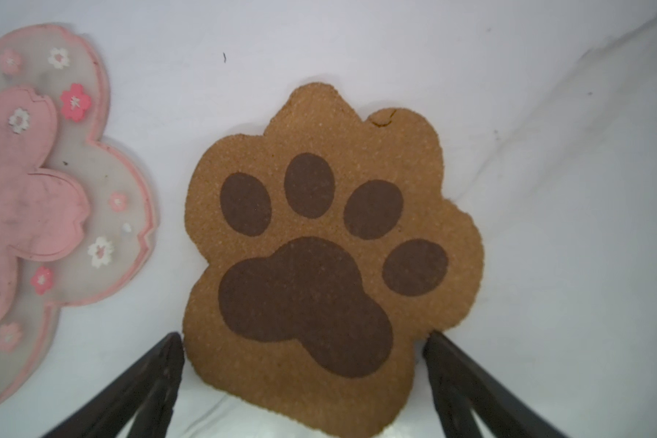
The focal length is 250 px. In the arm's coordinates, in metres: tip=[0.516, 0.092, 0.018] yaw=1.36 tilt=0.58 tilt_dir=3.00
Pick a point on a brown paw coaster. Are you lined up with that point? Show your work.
Brown paw coaster: at (331, 243)
Going straight down, the gripper lands at: (298, 347)
Offset right in the image ≈ 0.013 m
Offset up in the image ≈ 0.036 m
Image right, in the arm's axes = (cos(yaw), sin(yaw)) = (cos(1.36), sin(1.36)) = (0.209, 0.978)
Image up, in the arm's axes = (-sin(yaw), cos(yaw)) = (-0.978, 0.209)
Move = offset right * image right + offset up * image up = 0.013 * (0.209, 0.978) + 0.036 * (-0.978, 0.209) = (-0.032, 0.020) m
Goal = tip + move = (0.516, 0.092) + (-0.032, 0.020) = (0.484, 0.112) m
Length of the move = sqrt((-0.032)^2 + 0.020^2) = 0.038 m
Lined up (within 0.02 m)? 0.038 >= 0.02, so no
